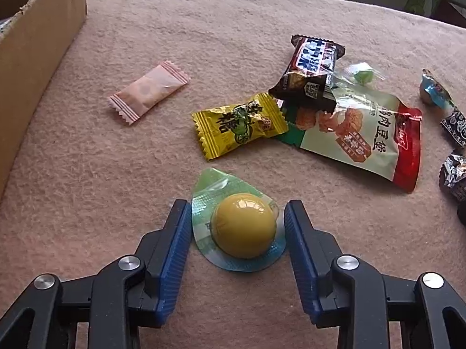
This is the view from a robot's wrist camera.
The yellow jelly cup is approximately 2.7 centimetres in width.
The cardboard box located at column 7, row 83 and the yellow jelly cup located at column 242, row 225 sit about 12.1 centimetres from each other.
